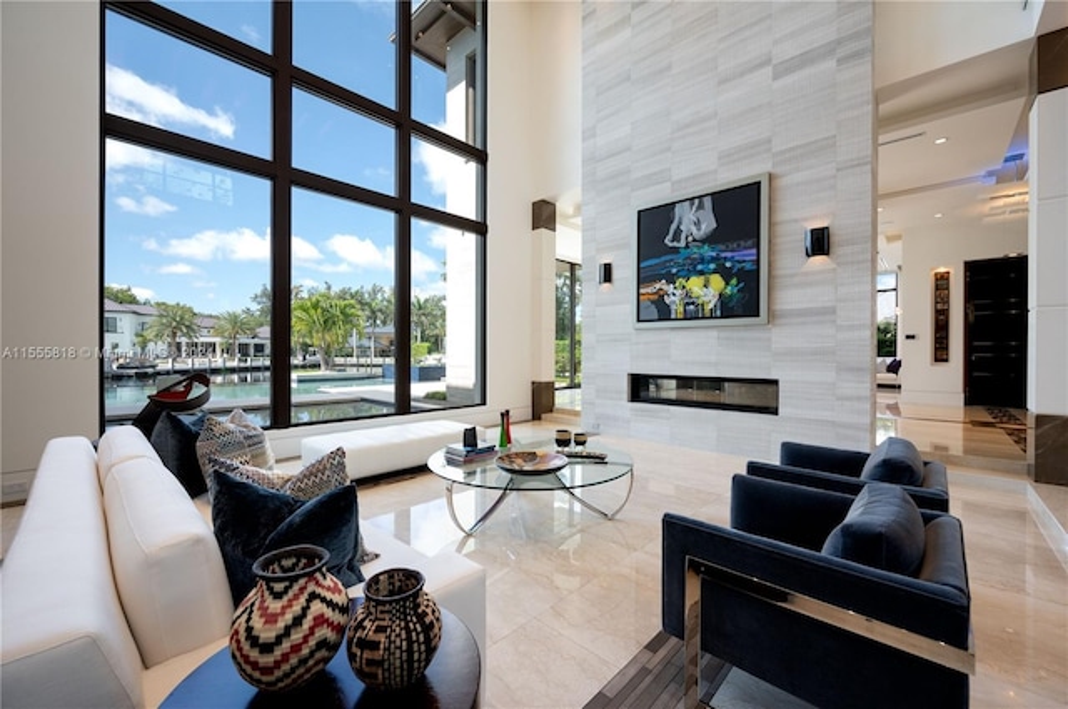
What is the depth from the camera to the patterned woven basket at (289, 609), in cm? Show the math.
Edges: (289, 547), (289, 690)
Physical span parallel to the image plane ≈ 23.6 cm
Span in pixels = 690 - 547 = 143 px
Focal length ≈ 460 px
Depth = focal length · physical span / span in pixels = 460 · 23.6 / 143 = 75.9 cm
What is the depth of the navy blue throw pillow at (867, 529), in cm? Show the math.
Edges: (827, 537), (922, 562)
Physical span parallel to the image plane ≈ 27.3 cm
Span in pixels = √((922 - 827)² + (562 - 537)²) = 98 px
Depth = focal length · physical span / span in pixels = 460 · 27.3 / 98 = 128.1 cm
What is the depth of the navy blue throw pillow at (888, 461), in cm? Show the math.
Edges: (861, 472), (923, 472)
Physical span parallel to the image plane ≈ 26.4 cm
Span in pixels = 923 - 861 = 62 px
Depth = focal length · physical span / span in pixels = 460 · 26.4 / 62 = 195.9 cm
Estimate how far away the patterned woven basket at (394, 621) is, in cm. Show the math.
Edges: (392, 568), (392, 691)
Physical span parallel to the image plane ≈ 21.1 cm
Span in pixels = 691 - 568 = 123 px
Depth = focal length · physical span / span in pixels = 460 · 21.1 / 123 = 78.9 cm
